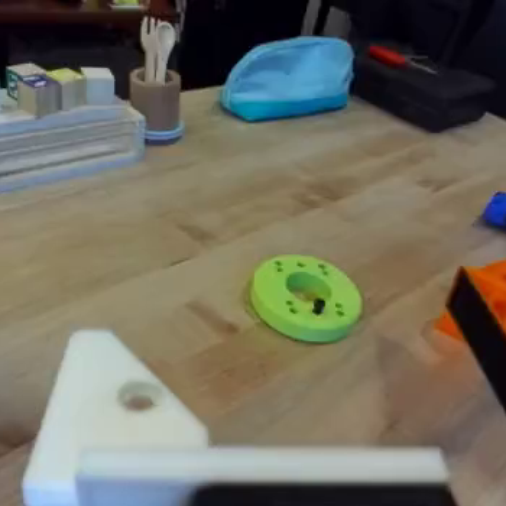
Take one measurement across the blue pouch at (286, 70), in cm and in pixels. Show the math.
True size ≈ 10.1 cm
Edge pixels: (282, 41), (293, 116)
Apparent size = sqrt((293 - 282)^2 + (116 - 41)^2) = 76 px
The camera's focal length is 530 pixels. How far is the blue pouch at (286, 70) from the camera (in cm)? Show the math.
Depth = focal length * true size / apparent size = 530 * 10.1 / 76 = 70.4 cm
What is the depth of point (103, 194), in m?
0.520
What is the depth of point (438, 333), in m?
0.432
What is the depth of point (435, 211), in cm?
59.7
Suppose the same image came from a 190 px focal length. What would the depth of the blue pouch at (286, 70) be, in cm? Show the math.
Depth = focal length * true size / apparent size = 190 * 10.1 / 76 = 25.2 cm
